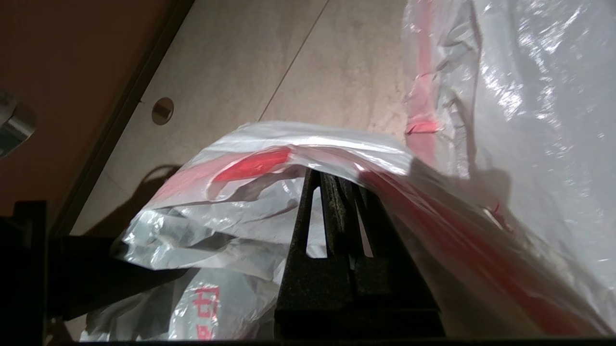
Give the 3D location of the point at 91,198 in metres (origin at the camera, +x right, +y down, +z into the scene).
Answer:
(-0.463, 0.052, 0.656)

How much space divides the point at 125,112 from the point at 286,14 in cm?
38.9

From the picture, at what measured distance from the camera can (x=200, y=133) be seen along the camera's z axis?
56.5 centimetres

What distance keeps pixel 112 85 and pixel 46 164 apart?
0.609ft

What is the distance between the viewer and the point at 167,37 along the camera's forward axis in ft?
2.110

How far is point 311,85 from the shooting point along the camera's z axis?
0.474 m

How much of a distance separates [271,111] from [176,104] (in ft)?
0.750

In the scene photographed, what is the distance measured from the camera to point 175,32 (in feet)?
2.139

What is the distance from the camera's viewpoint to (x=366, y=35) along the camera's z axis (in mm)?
443

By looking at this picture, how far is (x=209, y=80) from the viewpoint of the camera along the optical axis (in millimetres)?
582

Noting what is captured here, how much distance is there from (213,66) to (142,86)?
18.2cm

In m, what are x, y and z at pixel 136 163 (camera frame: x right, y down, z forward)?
(-0.346, -0.023, 0.622)

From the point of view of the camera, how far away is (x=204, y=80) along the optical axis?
0.587 m

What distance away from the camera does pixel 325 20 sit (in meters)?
0.483

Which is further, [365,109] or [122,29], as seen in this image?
[122,29]

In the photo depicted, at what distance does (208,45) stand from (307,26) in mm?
219

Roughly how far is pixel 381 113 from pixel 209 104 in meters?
0.324

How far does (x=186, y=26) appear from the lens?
641mm

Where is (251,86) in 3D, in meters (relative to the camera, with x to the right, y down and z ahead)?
(-0.099, -0.151, 0.532)
